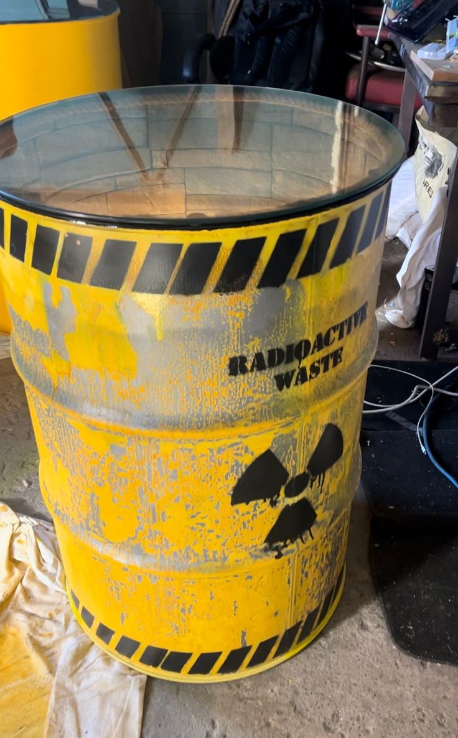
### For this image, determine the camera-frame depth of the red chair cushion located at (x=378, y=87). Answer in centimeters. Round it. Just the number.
322

